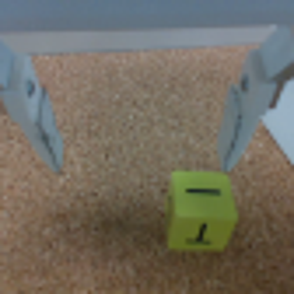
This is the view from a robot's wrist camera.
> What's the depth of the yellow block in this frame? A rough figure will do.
About 202 mm.
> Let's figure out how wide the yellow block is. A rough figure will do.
About 37 mm.
